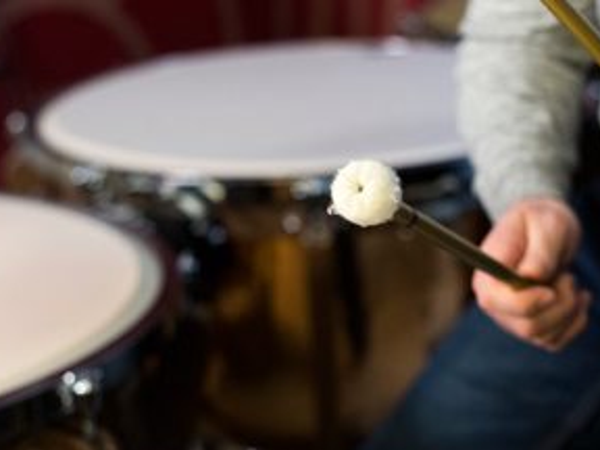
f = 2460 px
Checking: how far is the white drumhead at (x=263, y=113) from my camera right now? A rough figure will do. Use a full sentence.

The distance between the lens and the white drumhead at (x=263, y=113) is 12 ft.

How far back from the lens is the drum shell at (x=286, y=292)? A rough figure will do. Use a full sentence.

The drum shell at (x=286, y=292) has a depth from the camera of 11 ft.

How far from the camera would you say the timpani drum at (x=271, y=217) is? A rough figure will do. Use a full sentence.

From the viewpoint of this photo, the timpani drum at (x=271, y=217) is 11 ft away.

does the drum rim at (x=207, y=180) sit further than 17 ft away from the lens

Nope.

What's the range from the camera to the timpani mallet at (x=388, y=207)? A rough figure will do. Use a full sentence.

The timpani mallet at (x=388, y=207) is at a depth of 8 ft.

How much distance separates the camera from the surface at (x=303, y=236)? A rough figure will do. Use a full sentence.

Along the camera's viewing axis, the surface at (x=303, y=236) is 11 ft out.

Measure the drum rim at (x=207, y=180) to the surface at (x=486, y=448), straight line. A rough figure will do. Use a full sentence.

The actual distance between the drum rim at (x=207, y=180) and the surface at (x=486, y=448) is close to 2 ft.

